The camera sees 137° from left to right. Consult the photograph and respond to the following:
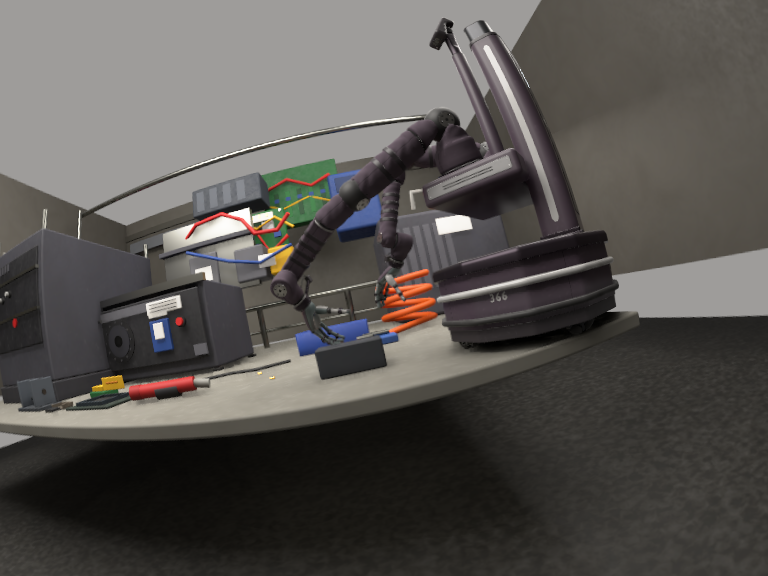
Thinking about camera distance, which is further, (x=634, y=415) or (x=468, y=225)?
(x=468, y=225)

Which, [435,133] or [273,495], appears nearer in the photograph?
[435,133]

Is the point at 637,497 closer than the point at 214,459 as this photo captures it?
Yes

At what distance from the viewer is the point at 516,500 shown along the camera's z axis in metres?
1.066

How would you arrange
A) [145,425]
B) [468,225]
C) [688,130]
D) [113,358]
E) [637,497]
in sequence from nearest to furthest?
[145,425] → [637,497] → [688,130] → [113,358] → [468,225]

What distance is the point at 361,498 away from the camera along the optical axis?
1.372 m

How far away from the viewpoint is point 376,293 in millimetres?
1350

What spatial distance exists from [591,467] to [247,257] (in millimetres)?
2658

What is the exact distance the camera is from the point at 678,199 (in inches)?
56.13

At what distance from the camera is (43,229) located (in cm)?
113.7

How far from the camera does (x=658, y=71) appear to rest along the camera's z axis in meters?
1.189

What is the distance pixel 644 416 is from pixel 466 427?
3.844 ft

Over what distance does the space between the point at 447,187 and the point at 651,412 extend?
67.00 inches

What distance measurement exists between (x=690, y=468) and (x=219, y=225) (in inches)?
133.72

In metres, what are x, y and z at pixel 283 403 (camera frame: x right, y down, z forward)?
(-0.245, 0.282, 0.722)

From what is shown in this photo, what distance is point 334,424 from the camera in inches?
103.53

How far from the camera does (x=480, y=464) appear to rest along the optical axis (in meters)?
1.463

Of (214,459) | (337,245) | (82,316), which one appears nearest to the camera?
(82,316)

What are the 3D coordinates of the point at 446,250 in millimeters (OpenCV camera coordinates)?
(558, -335, 2815)

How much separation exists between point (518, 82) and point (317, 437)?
2605 millimetres

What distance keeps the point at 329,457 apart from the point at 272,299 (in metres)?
3.198

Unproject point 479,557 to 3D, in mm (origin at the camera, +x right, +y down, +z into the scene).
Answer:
(330, 930, 797)

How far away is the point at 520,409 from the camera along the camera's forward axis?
202.7cm
